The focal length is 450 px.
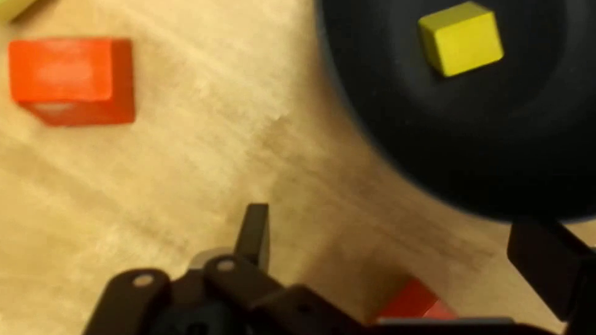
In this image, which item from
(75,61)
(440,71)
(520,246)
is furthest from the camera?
(440,71)

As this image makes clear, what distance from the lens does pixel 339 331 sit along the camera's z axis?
8.3 cm

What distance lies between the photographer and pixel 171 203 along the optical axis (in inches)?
8.78

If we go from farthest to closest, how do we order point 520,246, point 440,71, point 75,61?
point 440,71 > point 75,61 > point 520,246

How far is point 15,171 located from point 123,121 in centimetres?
5.8

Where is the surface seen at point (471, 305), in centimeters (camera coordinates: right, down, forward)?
(9.0, 7.2, 22.9)

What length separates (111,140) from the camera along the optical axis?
221 mm

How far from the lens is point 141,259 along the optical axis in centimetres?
22.4

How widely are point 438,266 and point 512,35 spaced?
0.393ft

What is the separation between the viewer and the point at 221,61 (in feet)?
0.723

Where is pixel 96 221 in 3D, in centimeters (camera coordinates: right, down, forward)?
(-9.8, 2.6, 22.3)

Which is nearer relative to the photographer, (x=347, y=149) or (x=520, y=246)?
(x=520, y=246)

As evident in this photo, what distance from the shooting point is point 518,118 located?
0.214m

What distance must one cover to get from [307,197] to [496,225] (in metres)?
0.099

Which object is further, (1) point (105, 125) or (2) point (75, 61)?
(1) point (105, 125)

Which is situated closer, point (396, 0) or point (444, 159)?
point (444, 159)

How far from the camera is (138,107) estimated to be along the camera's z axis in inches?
8.68

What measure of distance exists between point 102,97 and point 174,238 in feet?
0.246

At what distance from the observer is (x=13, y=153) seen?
0.220 meters

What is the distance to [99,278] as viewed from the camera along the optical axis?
224 mm

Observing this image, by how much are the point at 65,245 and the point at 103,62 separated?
0.308 feet

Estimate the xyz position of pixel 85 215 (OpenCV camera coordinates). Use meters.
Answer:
(-0.103, 0.024, 0.222)
